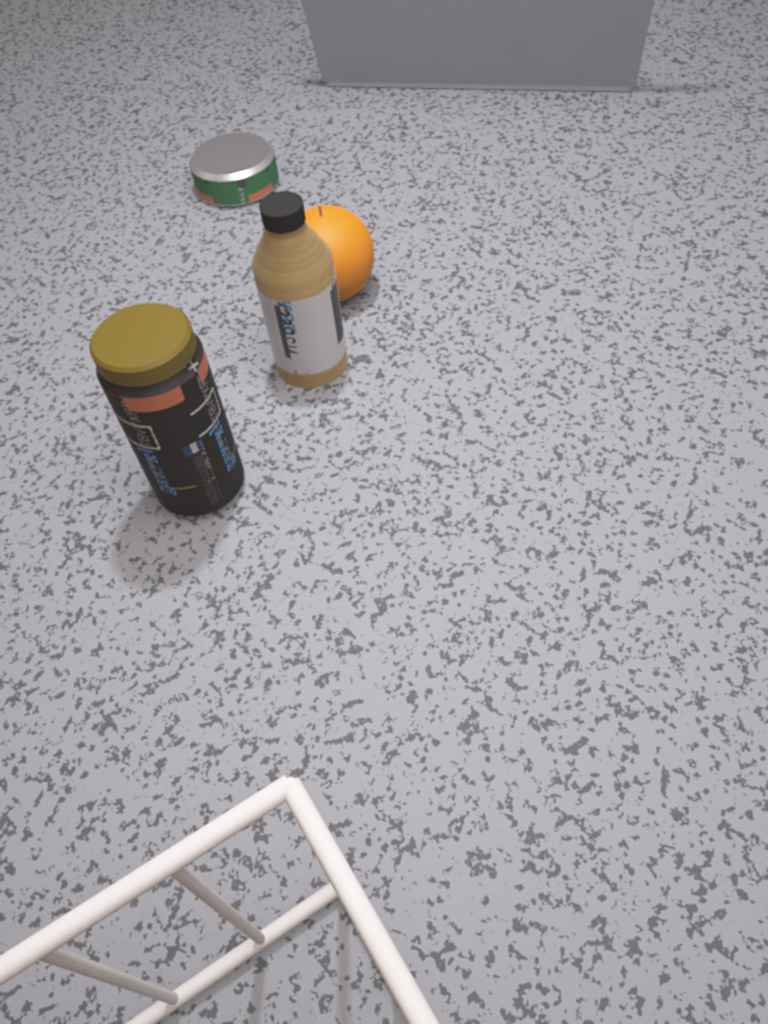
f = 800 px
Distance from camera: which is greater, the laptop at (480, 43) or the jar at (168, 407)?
the laptop

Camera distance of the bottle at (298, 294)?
56.0 centimeters

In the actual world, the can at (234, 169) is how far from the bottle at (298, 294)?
28.6 centimeters

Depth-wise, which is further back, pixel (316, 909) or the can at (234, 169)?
the can at (234, 169)

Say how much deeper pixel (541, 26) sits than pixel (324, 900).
40.0 centimeters

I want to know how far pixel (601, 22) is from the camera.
78.9 centimeters

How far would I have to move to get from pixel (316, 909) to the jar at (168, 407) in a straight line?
28.8 centimeters

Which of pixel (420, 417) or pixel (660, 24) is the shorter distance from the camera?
pixel (420, 417)

